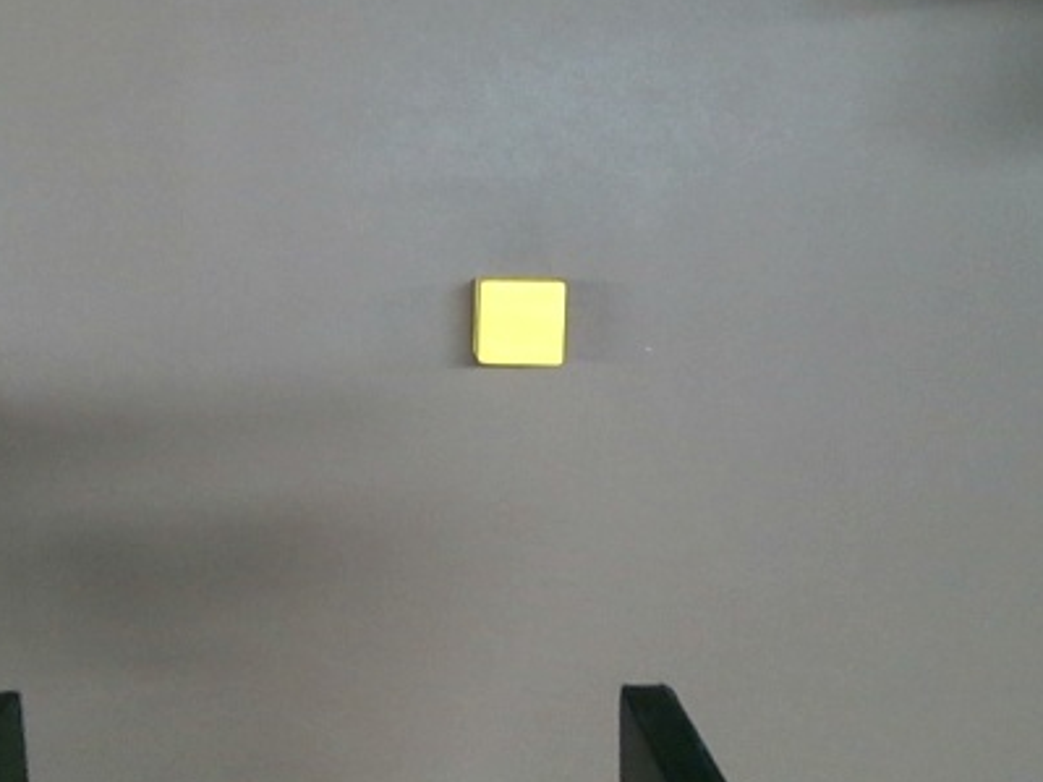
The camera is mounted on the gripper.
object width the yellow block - 5.5 centimetres
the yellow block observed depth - 61.3 centimetres
